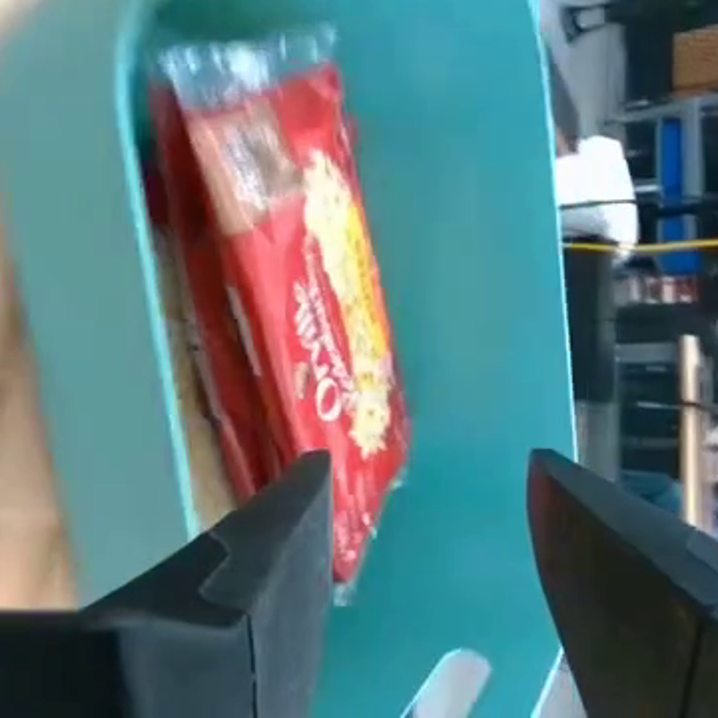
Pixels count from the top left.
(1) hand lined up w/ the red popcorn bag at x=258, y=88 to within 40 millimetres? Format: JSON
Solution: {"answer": false}
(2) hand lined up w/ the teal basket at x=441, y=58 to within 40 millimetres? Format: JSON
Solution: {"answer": false}
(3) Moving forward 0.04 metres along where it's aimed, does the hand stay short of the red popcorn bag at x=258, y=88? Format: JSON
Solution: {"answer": true}
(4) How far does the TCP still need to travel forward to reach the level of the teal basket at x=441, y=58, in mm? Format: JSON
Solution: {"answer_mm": 177}
